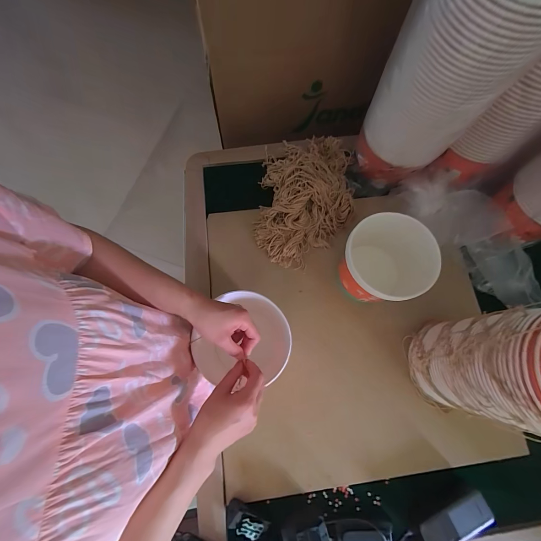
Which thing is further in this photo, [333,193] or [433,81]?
[333,193]

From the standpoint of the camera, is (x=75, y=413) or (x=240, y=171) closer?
(x=75, y=413)

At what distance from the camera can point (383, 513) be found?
49.6cm

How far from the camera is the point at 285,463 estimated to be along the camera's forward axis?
51.3 centimetres

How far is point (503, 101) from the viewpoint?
0.435 metres

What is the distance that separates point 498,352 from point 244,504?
1.561ft

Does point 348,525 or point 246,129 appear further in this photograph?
point 246,129

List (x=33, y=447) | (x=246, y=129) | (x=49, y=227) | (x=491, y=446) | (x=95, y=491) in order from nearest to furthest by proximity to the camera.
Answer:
(x=33, y=447)
(x=95, y=491)
(x=49, y=227)
(x=491, y=446)
(x=246, y=129)

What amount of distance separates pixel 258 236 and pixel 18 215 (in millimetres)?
425

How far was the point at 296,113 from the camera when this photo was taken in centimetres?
74.9

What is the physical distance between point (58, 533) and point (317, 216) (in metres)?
0.582

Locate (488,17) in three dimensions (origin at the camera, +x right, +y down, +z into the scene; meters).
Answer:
(0.232, -0.269, 0.285)

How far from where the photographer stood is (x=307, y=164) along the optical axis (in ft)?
1.992

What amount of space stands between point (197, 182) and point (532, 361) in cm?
70.6

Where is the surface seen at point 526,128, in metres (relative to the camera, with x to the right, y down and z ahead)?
(0.442, -0.245, 0.465)

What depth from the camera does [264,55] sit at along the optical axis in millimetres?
596

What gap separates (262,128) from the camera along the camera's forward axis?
31.62 inches

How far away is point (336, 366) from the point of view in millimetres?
592

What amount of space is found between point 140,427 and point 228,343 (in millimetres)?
137

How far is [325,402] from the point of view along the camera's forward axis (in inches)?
22.18

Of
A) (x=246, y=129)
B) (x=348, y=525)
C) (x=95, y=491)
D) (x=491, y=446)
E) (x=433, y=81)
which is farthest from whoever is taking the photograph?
(x=246, y=129)

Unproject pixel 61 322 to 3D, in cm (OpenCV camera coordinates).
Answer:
(-17.4, 4.4, 22.4)

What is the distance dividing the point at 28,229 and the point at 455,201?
29.86 inches
